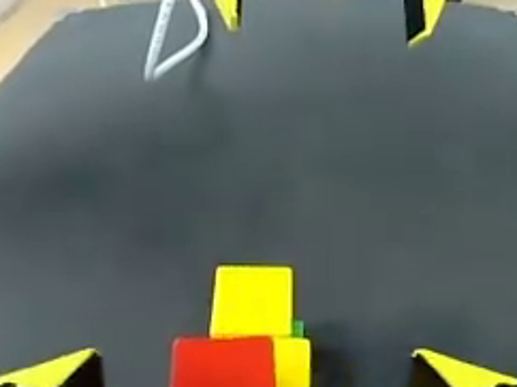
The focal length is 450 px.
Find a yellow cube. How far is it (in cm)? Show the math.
Pixel: (251, 304)
Opposite edges: (214, 301), (291, 301)
Size in the image = 291 - 214 = 77 px
Physical size ≈ 2.9 cm
Depth = focal length × physical size / size in the image = 450 × 2.9 / 77 = 16.9 cm
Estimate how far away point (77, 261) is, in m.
0.291
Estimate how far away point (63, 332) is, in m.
0.254
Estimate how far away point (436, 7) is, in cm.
19.5
